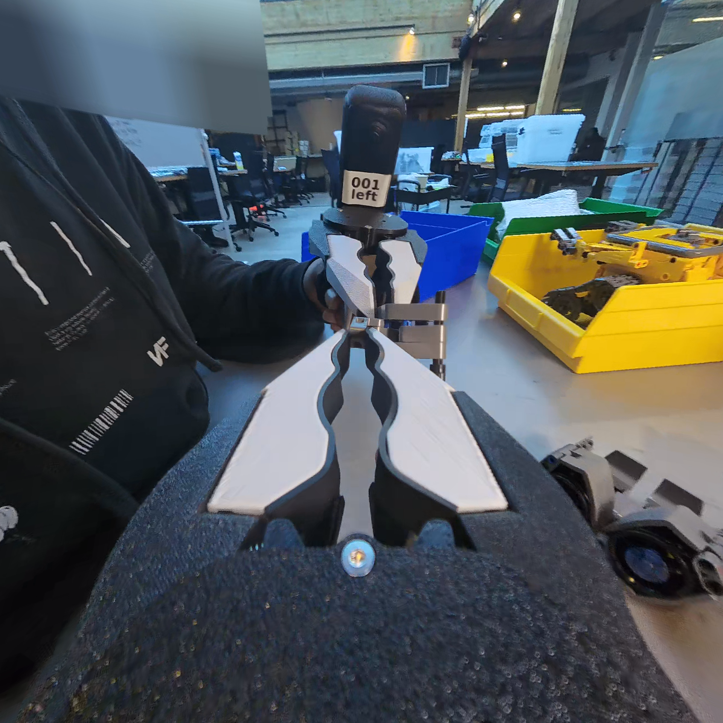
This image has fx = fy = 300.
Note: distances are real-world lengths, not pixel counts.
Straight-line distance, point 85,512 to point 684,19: seven hundred seven centimetres.
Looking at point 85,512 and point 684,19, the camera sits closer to point 85,512.
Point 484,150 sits four hundred twenty-three centimetres from the camera.
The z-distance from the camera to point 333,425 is twenty-eight centimetres.
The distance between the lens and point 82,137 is twenty-four centimetres.
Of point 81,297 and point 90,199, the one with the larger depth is point 90,199.
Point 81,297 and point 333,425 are twenty centimetres apart.
